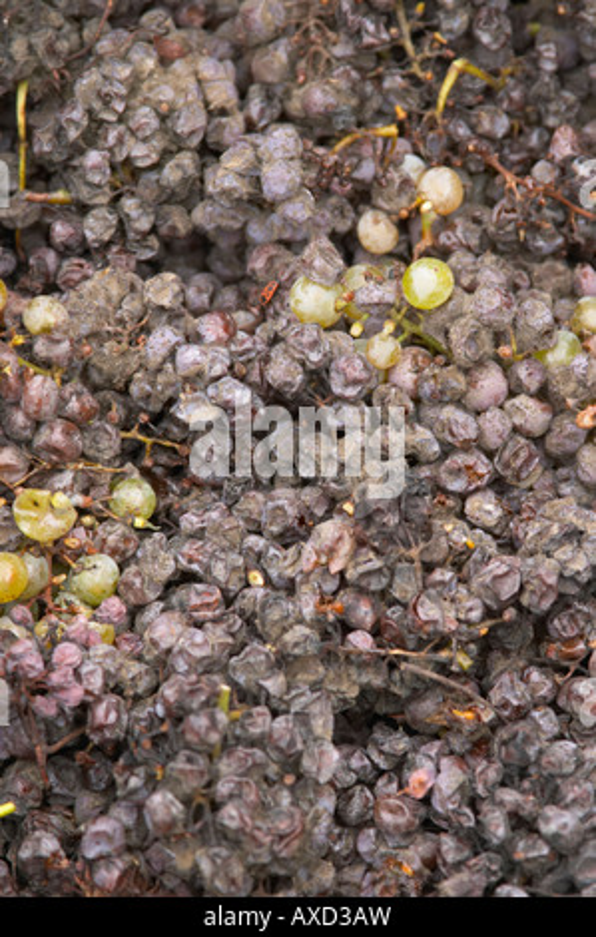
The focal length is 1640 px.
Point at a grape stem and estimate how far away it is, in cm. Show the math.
Position in the image: (469, 70)
Endpoints: (439, 92), (511, 66)
Size in pixels = √((511 − 439)² + (92 − 66)²) = 77 px
Physical size ≈ 2.0 cm
Depth = focal length × physical size / size in pixels = 1640 × 2.0 / 77 = 42.6 cm
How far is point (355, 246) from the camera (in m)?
0.432
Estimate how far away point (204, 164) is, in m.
0.428
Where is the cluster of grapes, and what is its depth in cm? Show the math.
Position in the image: (413, 282)
Endpoints: (327, 327), (459, 178)
Size in pixels = √((459 − 327)² + (327 − 178)²) = 199 px
Physical size ≈ 4.9 cm
Depth = focal length × physical size / size in pixels = 1640 × 4.9 / 199 = 40.4 cm
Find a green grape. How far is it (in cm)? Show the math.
Position in the image: (42, 515)
Endpoints: (12, 505), (72, 523)
Size in pixels = √((72 − 12)² + (523 − 505)²) = 63 px
Physical size ≈ 1.5 cm
Depth = focal length × physical size / size in pixels = 1640 × 1.5 / 63 = 39.0 cm
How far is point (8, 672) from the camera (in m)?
0.363
